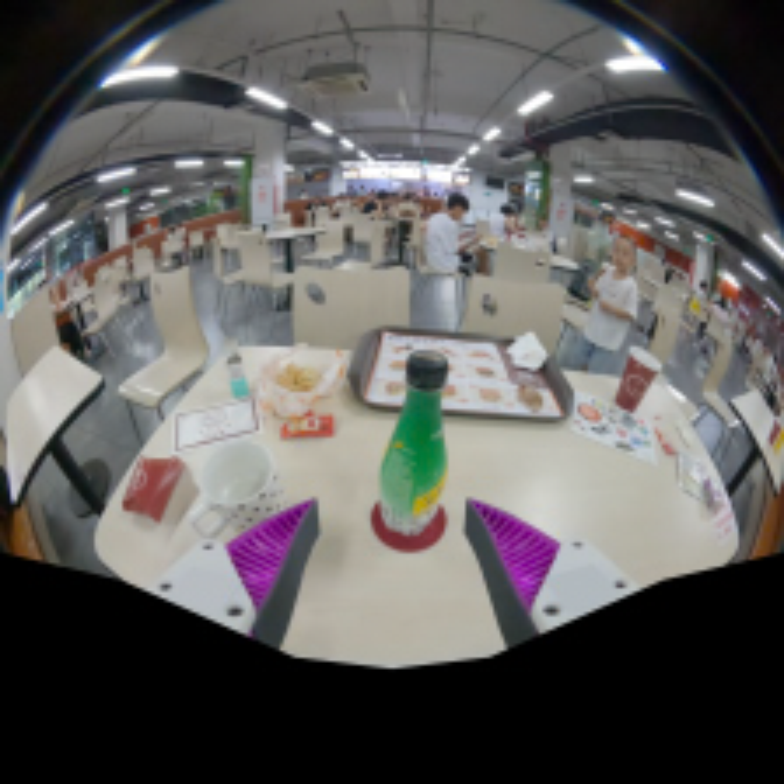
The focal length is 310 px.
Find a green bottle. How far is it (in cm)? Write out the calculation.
Position in the image: (414, 460)
Endpoints: (390, 442), (442, 442)
Size in pixels = 442 − 390 = 52 px
Real size ≈ 4.1 cm
Distance from the camera = focal length × real size ÷ size in pixels = 310 × 4.1 ÷ 52 = 24.4 cm
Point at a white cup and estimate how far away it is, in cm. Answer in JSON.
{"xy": [239, 484], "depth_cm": 33.9}
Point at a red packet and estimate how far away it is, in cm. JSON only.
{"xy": [152, 488], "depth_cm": 29.0}
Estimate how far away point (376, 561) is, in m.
0.294
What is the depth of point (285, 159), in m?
4.459
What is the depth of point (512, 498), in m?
0.364
